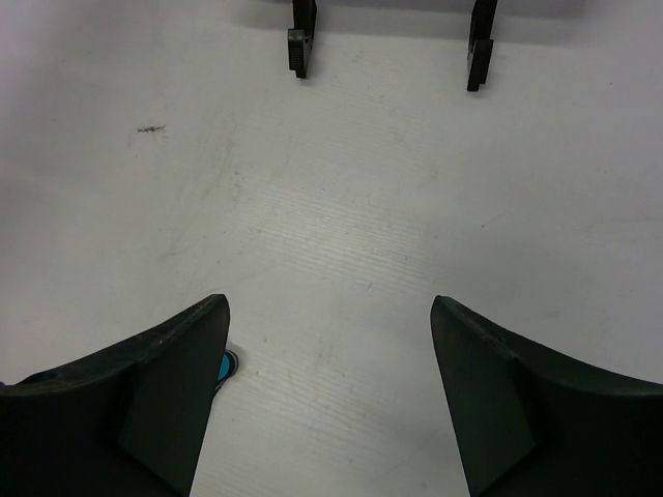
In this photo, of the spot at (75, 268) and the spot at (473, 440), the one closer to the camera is the spot at (473, 440).
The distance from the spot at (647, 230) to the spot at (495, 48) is 0.183 meters.
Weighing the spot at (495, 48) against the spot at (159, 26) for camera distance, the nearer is the spot at (495, 48).
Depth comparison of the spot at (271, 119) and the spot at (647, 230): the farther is the spot at (271, 119).
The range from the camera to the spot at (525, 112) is 0.320 meters.
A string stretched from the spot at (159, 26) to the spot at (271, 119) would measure 0.161 meters.
